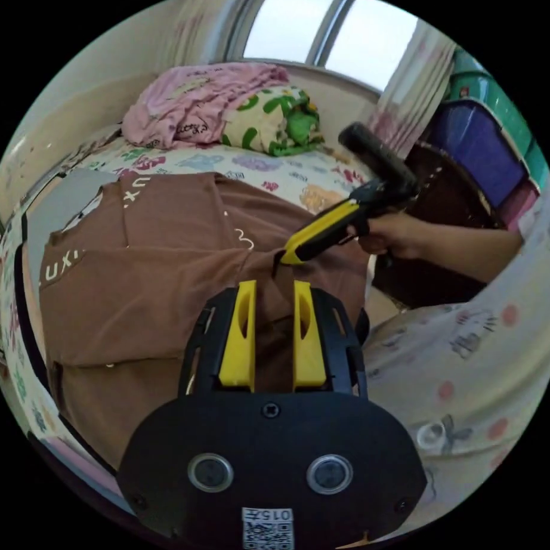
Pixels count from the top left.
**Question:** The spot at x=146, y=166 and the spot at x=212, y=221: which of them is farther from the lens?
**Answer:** the spot at x=146, y=166

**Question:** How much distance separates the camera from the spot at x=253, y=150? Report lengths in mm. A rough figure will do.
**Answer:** 555 millimeters

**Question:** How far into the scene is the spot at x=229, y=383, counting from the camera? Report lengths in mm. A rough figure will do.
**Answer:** 59 millimeters

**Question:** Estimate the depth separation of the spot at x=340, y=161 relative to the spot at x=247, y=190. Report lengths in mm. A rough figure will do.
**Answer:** 373 millimeters

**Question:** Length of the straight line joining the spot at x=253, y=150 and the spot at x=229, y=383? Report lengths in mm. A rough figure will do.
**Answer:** 733 millimeters

